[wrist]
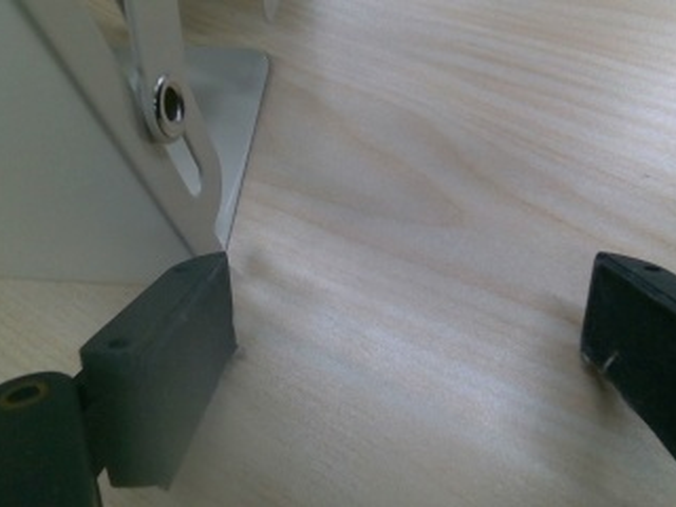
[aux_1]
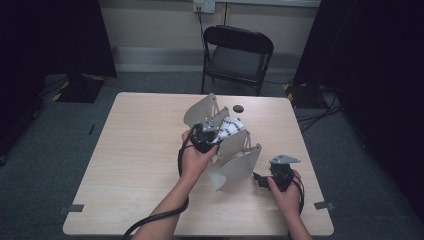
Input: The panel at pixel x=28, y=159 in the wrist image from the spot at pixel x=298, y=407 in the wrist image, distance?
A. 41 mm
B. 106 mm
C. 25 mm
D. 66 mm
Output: D. 66 mm
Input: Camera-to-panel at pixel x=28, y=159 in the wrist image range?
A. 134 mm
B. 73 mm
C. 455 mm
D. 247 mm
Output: B. 73 mm
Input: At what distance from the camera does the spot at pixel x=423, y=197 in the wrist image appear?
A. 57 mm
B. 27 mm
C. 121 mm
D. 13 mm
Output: C. 121 mm
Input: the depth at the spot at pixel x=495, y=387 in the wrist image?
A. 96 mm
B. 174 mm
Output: A. 96 mm
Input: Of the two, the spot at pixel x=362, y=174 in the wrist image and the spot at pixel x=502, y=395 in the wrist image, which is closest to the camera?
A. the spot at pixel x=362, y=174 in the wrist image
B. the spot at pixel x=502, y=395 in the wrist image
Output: B. the spot at pixel x=502, y=395 in the wrist image
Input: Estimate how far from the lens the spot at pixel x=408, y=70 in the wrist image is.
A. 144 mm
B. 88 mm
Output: A. 144 mm
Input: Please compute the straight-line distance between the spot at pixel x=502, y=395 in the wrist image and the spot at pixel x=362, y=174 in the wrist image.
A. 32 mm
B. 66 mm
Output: B. 66 mm
